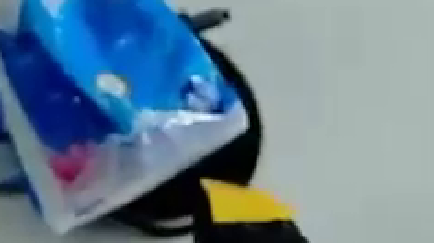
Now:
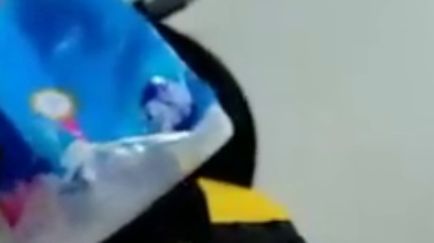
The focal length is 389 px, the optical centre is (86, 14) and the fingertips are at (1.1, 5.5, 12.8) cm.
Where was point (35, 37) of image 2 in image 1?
[98, 30]
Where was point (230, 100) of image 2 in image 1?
[248, 102]
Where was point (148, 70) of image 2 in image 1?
[188, 70]
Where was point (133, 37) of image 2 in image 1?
[178, 43]
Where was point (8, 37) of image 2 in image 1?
[75, 26]
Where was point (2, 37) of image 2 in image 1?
[70, 26]
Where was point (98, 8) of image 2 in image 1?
[152, 15]
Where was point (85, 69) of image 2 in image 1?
[138, 62]
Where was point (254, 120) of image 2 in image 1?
[262, 125]
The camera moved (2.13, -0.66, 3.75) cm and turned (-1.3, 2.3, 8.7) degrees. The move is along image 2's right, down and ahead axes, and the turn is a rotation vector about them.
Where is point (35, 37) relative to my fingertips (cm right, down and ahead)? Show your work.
In image 1: (98, 30)
Lens distortion: small
Without the rotation = (98, 30) rotated by (1.3, -2.3, -8.7) degrees = (84, 20)
Disparity in x = 84 - 35 = 49 px
Pixels from centre = 84 - 86 = -2 px
Depth = (focal length · move right - pixels from centre · move ahead) / disparity = (389 · 2.13 - (-2) · 3.75) / 49 = (828.57 - (-7.5)) / 49 = 836.07 / 49 = 17.1 cm
Right of the camera = (x - centre x) · depth / focal length = (35 - 86) · 17.1 / 389 = -2.2 cm
Down from the camera = (y - centre y) · depth / focal length = (37 - 14) · 17.1 / 389 = 1.0 cm
Offset = (right, down, depth) - fingertips = (-2.2, 1.0, 17.1) - (1.1, 5.5, 12.8) = (-3.3, -4.5, 4.3) cm
Would the fingertips close on that exact spot? no
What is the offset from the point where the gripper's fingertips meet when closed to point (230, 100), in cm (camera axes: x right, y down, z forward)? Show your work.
In image 1: (248, 102)
Lens distortion: significant, but it mostly cancels in the depth
Without the rotation = (248, 102) rotated by (1.3, -2.3, -8.7) degrees = (240, 68)
Disparity in y = 68 - 100 = -32 px
Pixels from centre = 68 - 14 = 54 px
Depth = (focal length · move down - pixels from centre · move ahead) / disparity = (389 · (-0.66) - 54 · 3.75) / (-32) = (-256.74 - 202.5) / (-32) = -459.24 / (-32) = 14.4 cm
Right of the camera ≈ 5.7 cm
Down from the camera ≈ 3.4 cm
Offset = (right, down, depth) - fingertips = (5.7, 3.4, 14.4) - (1.1, 5.5, 12.8) = (4.6, -2.1, 1.6) cm
Would the fingertips close on that exact spot? no
